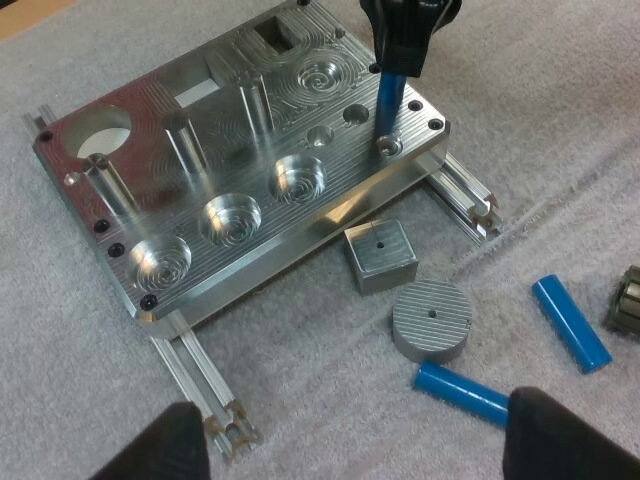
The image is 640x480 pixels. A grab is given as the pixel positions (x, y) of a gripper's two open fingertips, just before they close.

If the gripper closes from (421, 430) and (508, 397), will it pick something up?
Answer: No

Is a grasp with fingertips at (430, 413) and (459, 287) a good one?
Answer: Yes

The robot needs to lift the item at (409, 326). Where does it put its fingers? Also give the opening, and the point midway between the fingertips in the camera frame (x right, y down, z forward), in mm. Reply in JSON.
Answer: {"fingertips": [[375, 363], [494, 326]], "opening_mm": 81, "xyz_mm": [67, 60, 393]}

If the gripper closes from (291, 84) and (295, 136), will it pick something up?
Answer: No

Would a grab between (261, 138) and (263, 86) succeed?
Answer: Yes

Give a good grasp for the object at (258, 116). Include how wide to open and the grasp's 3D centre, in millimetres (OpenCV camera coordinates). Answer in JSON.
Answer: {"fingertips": [[230, 119], [285, 106]], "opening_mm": 39, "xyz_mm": [-51, -94, 417]}

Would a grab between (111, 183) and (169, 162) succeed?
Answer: No

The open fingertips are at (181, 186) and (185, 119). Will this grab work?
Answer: Yes

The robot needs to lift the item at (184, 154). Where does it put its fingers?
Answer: [[160, 162], [216, 140]]

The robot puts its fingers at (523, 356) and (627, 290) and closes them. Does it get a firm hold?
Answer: No

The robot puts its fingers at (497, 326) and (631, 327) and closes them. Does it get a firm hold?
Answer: No

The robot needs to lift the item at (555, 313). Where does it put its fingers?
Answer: [[539, 269], [602, 388]]

